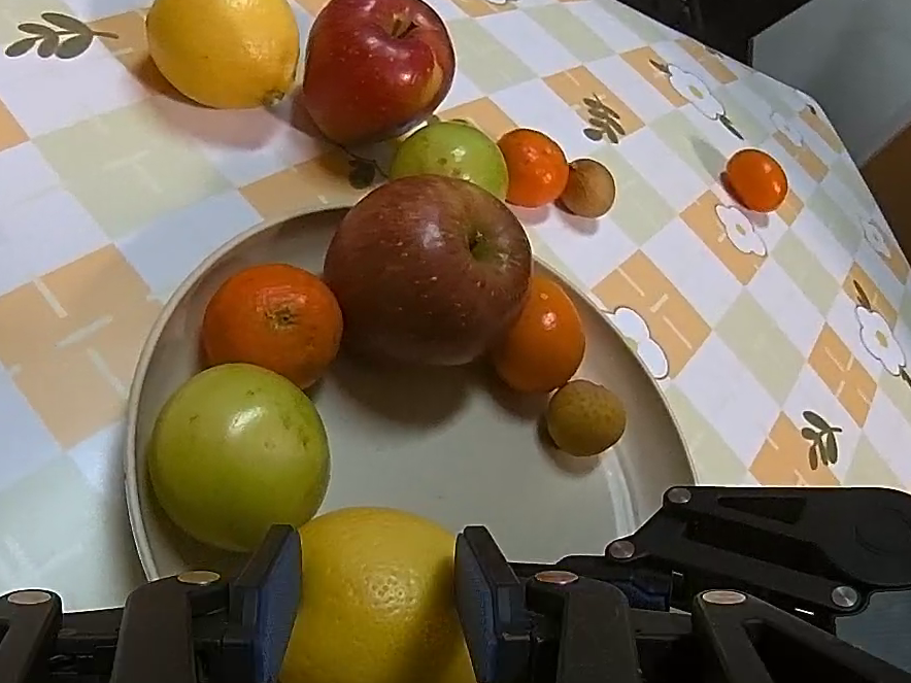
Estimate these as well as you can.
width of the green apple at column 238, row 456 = 4.6 centimeters.
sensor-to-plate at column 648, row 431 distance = 27.8 centimeters.
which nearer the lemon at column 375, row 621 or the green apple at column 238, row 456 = The lemon.
